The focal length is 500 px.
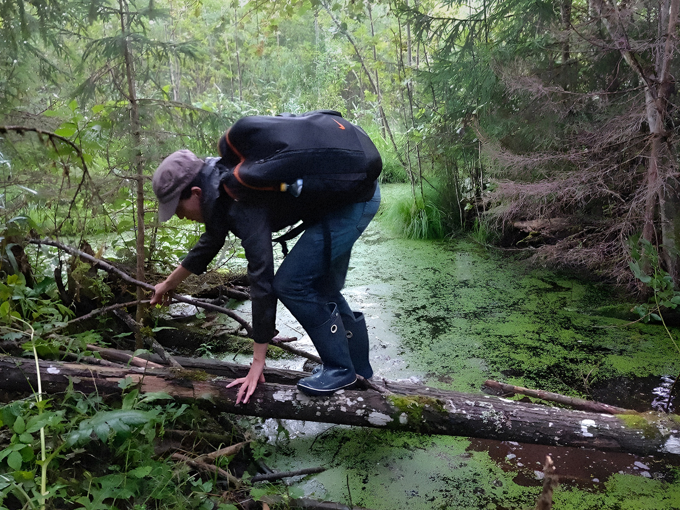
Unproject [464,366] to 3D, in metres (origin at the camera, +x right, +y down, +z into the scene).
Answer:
(0.69, 0.61, 2.71)

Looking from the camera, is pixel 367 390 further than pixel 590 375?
No

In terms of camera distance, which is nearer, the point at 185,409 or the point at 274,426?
the point at 185,409

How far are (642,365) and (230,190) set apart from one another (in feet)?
7.66

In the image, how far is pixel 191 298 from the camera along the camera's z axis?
2.84 metres

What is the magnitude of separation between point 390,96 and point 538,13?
9.47 feet

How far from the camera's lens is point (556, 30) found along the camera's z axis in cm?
329

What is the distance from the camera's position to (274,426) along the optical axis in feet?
7.48

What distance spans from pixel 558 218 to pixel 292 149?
2.61 m

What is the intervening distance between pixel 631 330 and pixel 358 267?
2.20 metres

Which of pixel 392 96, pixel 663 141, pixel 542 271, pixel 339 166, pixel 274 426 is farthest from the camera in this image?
pixel 392 96

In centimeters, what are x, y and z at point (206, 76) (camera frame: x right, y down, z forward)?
(-221, -296, 831)

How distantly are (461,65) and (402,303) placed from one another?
2.17 metres

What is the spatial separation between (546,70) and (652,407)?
2459mm

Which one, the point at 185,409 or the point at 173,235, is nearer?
the point at 185,409

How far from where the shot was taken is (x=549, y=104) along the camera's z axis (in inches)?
132

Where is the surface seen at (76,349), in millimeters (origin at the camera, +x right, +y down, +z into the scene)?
(-1159, 416, 2224)

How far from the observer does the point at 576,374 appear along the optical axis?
258cm

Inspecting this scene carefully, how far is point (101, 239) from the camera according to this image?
393cm

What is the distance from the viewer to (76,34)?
7.82 ft

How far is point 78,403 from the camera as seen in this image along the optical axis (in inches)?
70.3

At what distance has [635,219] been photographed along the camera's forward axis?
121 inches

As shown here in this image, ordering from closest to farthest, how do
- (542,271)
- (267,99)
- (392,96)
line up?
1. (542,271)
2. (392,96)
3. (267,99)
